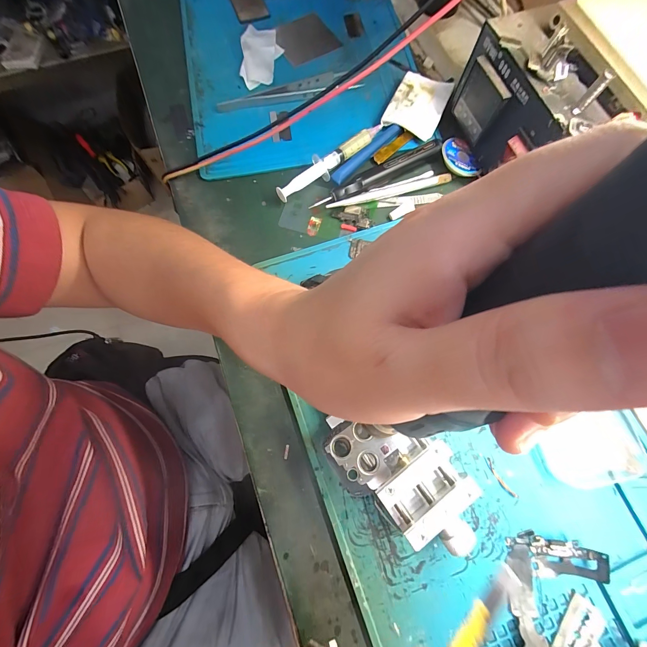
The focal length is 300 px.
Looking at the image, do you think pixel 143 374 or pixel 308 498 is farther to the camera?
pixel 143 374

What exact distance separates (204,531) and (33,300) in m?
0.342

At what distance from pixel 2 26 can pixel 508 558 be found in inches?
47.32

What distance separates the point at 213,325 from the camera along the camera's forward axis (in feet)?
0.503

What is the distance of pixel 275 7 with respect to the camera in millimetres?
364

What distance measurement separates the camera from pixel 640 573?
0.682 feet

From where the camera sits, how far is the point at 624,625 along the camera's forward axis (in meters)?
0.198

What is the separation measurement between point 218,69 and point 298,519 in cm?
44.4

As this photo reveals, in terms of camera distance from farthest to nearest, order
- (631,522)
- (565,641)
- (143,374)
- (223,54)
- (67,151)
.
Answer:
1. (67,151)
2. (143,374)
3. (223,54)
4. (631,522)
5. (565,641)

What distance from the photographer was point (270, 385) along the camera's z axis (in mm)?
241

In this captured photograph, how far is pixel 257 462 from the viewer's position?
8.93 inches

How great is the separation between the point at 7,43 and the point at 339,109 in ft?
2.802

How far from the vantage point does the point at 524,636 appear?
193 mm

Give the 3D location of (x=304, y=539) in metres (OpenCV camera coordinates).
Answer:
(-0.014, 0.155, 0.215)

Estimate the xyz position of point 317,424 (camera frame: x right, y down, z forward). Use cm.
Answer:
(-0.5, 7.9, 23.3)

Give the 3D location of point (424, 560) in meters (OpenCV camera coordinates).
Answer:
(0.071, 0.167, 0.210)

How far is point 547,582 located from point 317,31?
1.816 feet

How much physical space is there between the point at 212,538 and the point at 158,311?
364mm

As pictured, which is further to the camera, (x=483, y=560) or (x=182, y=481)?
(x=182, y=481)

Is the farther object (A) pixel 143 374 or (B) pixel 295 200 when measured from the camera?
(A) pixel 143 374

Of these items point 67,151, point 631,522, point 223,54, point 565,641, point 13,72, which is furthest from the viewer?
point 67,151

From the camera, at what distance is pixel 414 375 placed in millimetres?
72

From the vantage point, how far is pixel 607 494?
0.221 m
